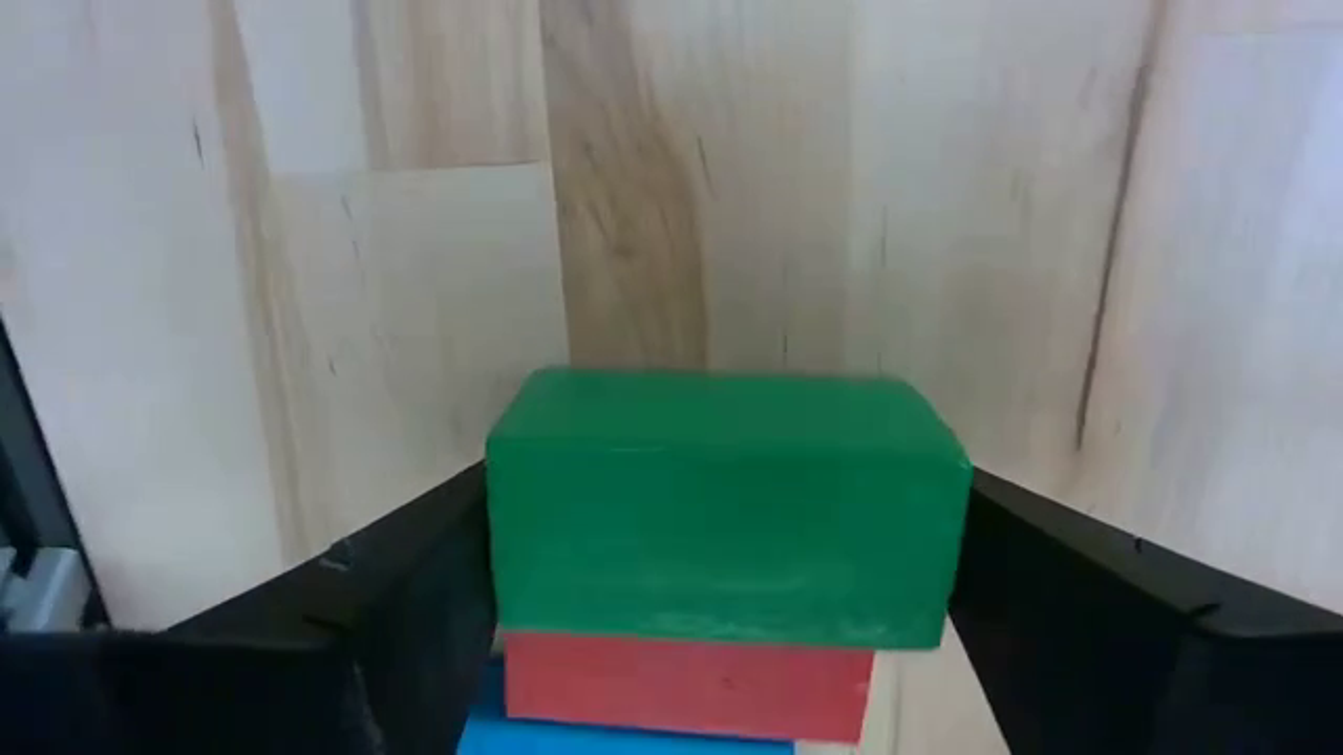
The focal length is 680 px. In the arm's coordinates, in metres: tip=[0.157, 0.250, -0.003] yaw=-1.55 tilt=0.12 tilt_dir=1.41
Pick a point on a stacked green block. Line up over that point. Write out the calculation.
Stacked green block: at (727, 504)
Spot straight below the gripper: (733, 488)
Gap right in the picture ≈ -0.001 m
Gap up in the picture ≈ 0.010 m (measured in the arm's xy plane; from this camera angle, the point appears below the landing spot)
Picture right, in the arm's axes = (cos(yaw), sin(yaw)) = (cos(-1.55), sin(-1.55)) = (0.021, -1.000)
Picture up, in the arm's axes = (-sin(yaw), cos(yaw)) = (1.000, 0.021)
Move = gap right × picture right + gap up × picture up = -0.001 × (0.021, -1.000) + 0.010 × (1.000, 0.021) = (0.010, 0.001) m
Goal = tip + move = (0.157, 0.250) + (0.010, 0.001) = (0.167, 0.251) m
Length of the move = √(0.010² + 0.001²) = 0.010 m
Lined up already (within 0.02 m)? 0.010 < 0.02, so yes
